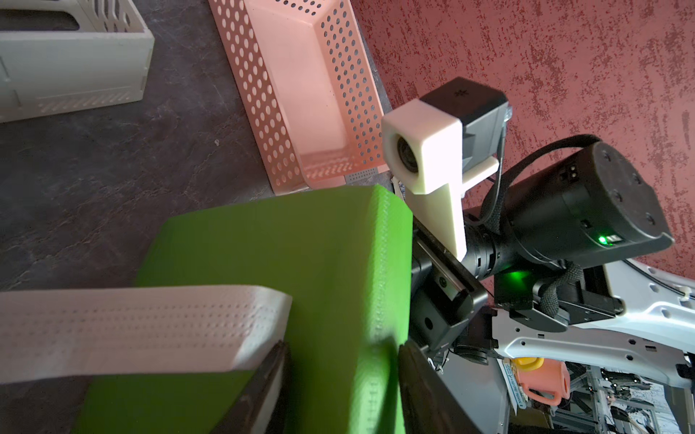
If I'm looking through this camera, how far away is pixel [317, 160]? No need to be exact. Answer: Roughly 40 centimetres.
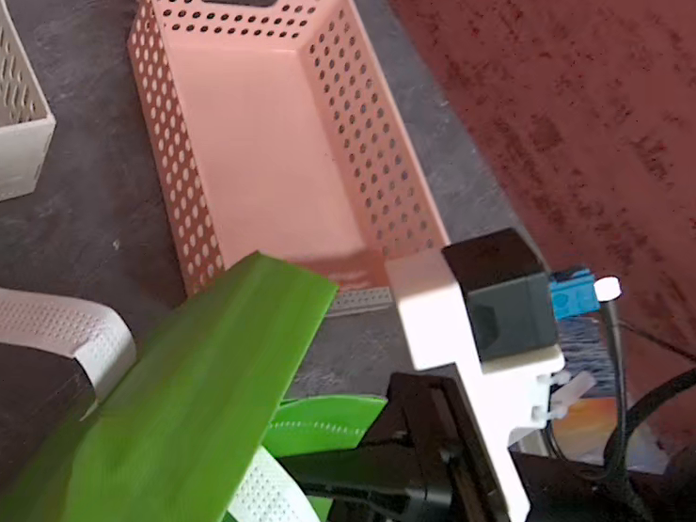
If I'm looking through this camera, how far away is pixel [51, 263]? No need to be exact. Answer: Roughly 43 centimetres.
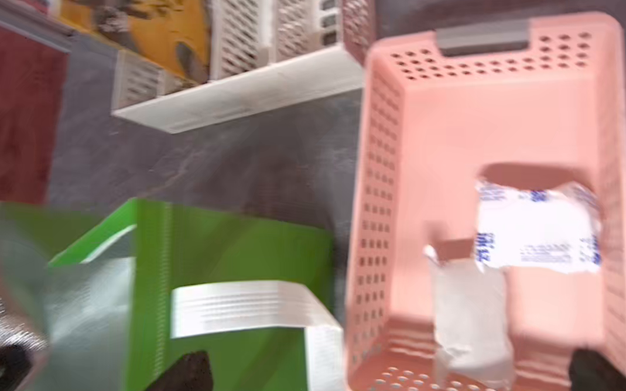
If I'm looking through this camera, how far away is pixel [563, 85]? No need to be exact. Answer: Roughly 33 centimetres.
